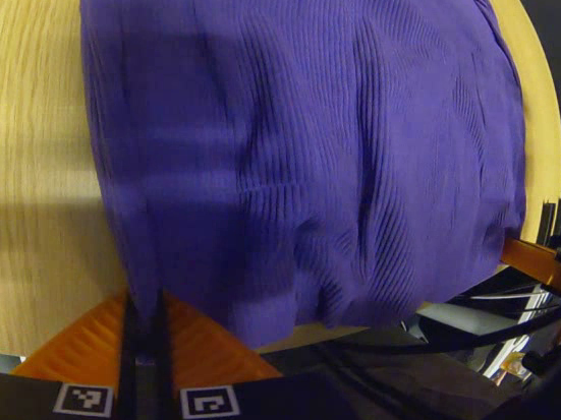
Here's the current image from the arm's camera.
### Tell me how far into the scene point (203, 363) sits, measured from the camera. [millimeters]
About 96 millimeters

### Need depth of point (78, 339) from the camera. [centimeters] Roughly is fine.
About 9 centimeters

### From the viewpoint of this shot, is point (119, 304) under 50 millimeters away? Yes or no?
No

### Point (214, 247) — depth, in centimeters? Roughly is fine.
About 16 centimeters

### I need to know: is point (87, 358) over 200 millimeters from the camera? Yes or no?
No

